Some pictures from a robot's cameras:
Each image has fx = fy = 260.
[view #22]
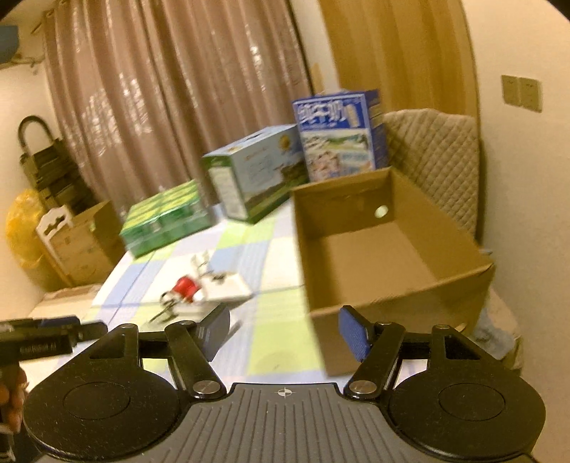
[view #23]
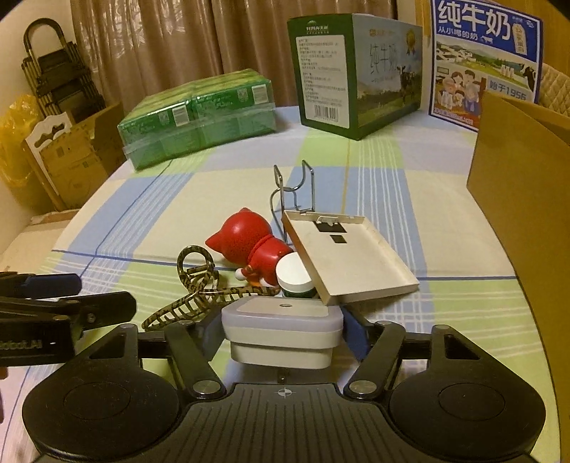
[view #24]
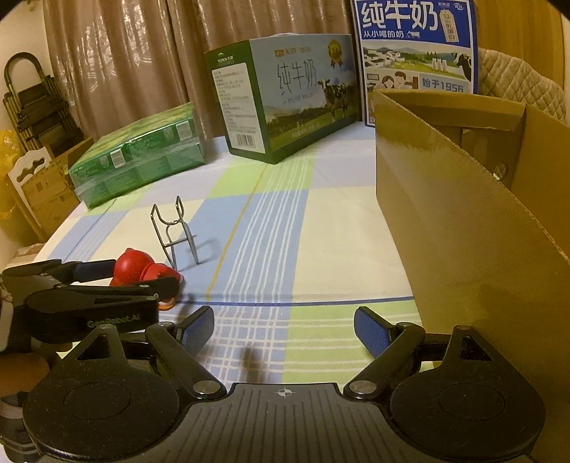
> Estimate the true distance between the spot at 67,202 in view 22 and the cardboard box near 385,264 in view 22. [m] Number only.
2.073
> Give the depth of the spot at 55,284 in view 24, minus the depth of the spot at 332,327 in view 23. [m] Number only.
0.027
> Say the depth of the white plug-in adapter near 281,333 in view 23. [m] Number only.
0.109
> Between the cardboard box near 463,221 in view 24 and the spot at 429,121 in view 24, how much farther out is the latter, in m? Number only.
0.122
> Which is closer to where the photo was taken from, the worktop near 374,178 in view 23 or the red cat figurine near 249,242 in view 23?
red cat figurine
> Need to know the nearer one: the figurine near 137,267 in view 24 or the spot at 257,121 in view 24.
figurine near 137,267 in view 24
